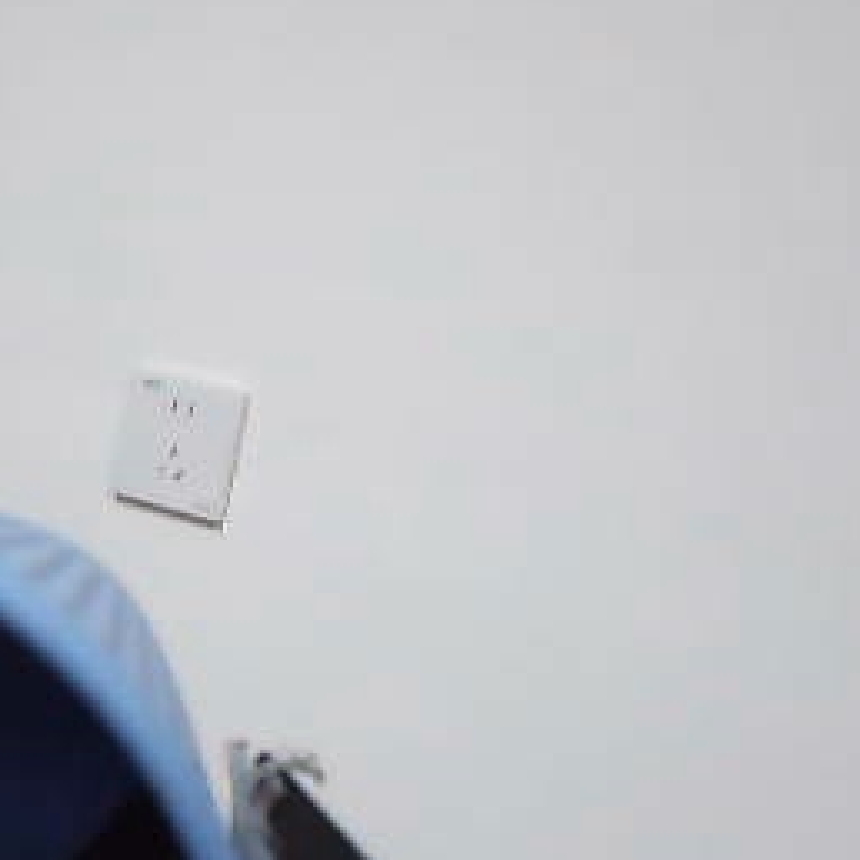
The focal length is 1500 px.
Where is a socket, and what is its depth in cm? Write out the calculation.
Position in the image: (185, 445)
Endpoints: (163, 515), (195, 376)
Apparent size = √((195 − 163)² + (515 − 376)²) = 143 px
Real size ≈ 9.1 cm
Distance from the camera = focal length × real size / apparent size = 1500 × 9.1 / 143 = 95.5 cm
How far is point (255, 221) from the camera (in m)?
0.93
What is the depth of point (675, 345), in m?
0.83
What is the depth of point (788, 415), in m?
0.81
